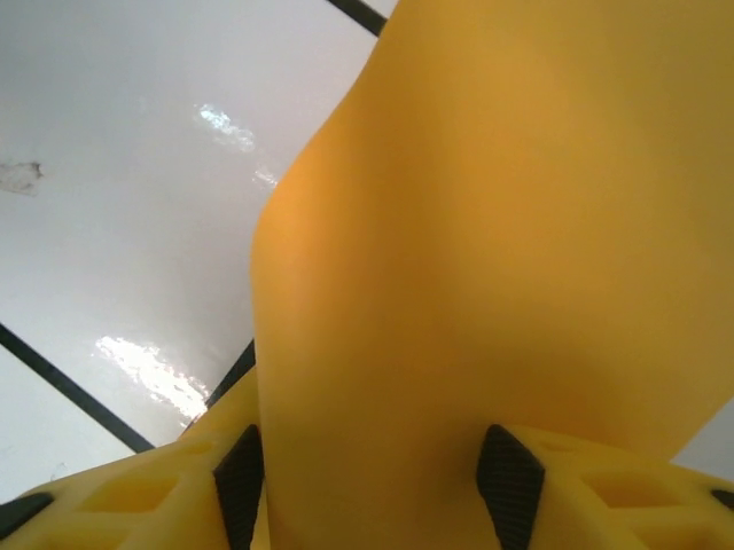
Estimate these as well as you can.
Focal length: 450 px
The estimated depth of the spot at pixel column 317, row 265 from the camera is 3.5 in.
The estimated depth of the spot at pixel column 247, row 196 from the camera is 3.6 in.
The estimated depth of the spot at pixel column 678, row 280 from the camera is 3.4 in.
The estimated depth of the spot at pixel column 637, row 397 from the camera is 3.5 in.
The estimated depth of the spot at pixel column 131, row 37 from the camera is 3.6 in.
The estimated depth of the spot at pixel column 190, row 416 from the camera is 3.8 in.
